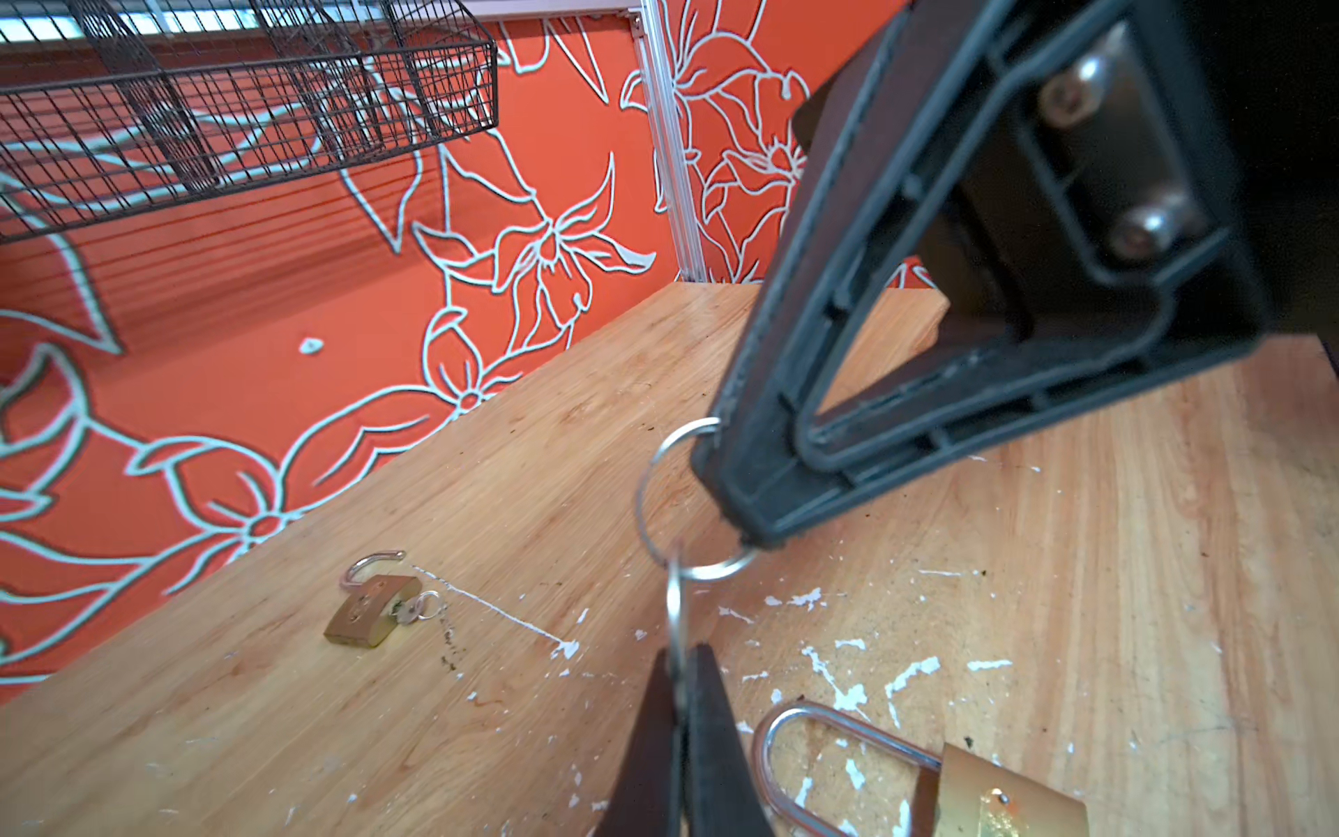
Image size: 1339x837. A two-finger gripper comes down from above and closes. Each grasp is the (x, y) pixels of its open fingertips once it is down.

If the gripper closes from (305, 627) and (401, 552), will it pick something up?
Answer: No

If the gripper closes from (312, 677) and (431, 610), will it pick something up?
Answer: No

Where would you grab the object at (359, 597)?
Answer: [[326, 658], [426, 573]]

